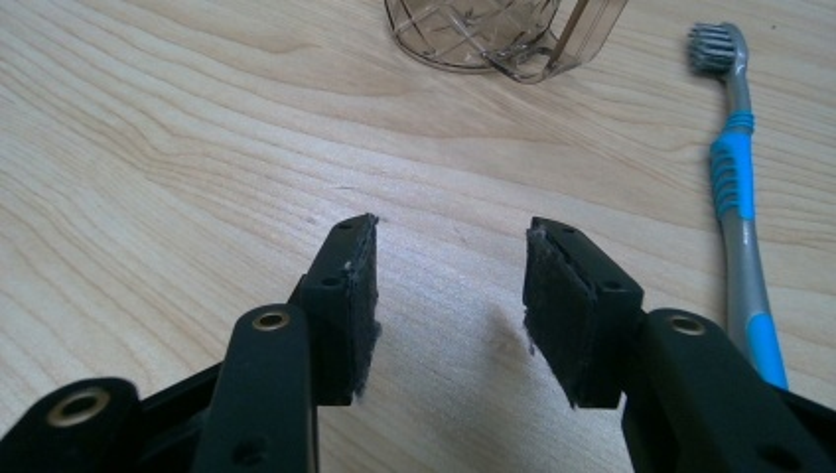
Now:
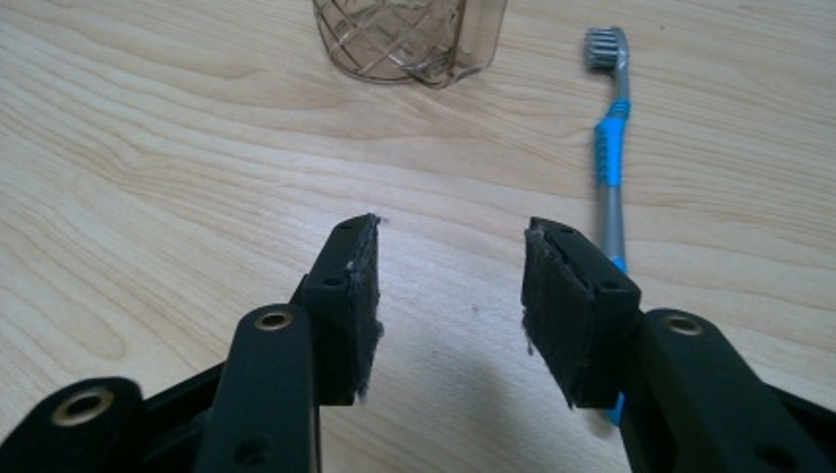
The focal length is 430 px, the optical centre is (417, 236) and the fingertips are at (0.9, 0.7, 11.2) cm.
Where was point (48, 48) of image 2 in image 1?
[64, 2]
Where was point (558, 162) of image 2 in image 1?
[667, 182]
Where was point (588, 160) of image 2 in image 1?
[702, 182]
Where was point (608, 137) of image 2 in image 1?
[734, 157]
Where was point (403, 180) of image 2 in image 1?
[485, 191]
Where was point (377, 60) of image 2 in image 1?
[455, 43]
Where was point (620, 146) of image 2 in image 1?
[750, 170]
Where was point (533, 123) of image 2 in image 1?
[633, 131]
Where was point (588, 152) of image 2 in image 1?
[701, 172]
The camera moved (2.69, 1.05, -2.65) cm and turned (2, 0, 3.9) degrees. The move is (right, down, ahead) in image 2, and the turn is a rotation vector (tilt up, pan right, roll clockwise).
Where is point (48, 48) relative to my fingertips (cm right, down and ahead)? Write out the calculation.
In image 1: (64, 2)
Lens distortion: small
Without the rotation = (64, 2) rotated by (-2, 0, -3.9) degrees = (56, 45)
Disparity in x = 56 - 48 = 8 px, too small to triangulate
Depth: about 22.0 cm
Right of the camera = (x - centre x) * depth / focal length = (48 - 417) * 22.0 / 430 = -18.9 cm
Down from the camera = (y - centre y) * depth / focal length = (48 - 236) * 22.0 / 430 = -9.6 cm
Offset = (right, down, depth) - fingertips = (-18.9, -9.6, 22.0) - (0.9, 0.7, 11.2) = (-19.8, -10.3, 10.8) cm
Between the fingers? no
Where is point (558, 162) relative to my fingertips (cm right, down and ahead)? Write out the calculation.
In image 1: (667, 182)
Lens distortion: small
Without the rotation = (667, 182) rotated by (-2, 0, -3.9) degrees = (662, 180)
Disparity in x = 662 - 558 = 104 px
Pixels from centre = 662 - 417 = 245 px
Depth = (focal length * move right - pixels from centre * move ahead) / disparity = (430 * 2.69 - 245 * (-2.65)) / 104 = (1156.7 - (-649.25)) / 104 = 1805.95 / 104 = 17.4 cm
Right of the camera = (x - centre x) * depth / focal length = (558 - 417) * 17.4 / 430 = 5.7 cm
Down from the camera = (y - centre y) * depth / focal length = (162 - 236) * 17.4 / 430 = -3.0 cm
Offset = (right, down, depth) - fingertips = (5.7, -3.0, 17.4) - (0.9, 0.7, 11.2) = (4.8, -3.7, 6.2) cm
Between the fingers? no
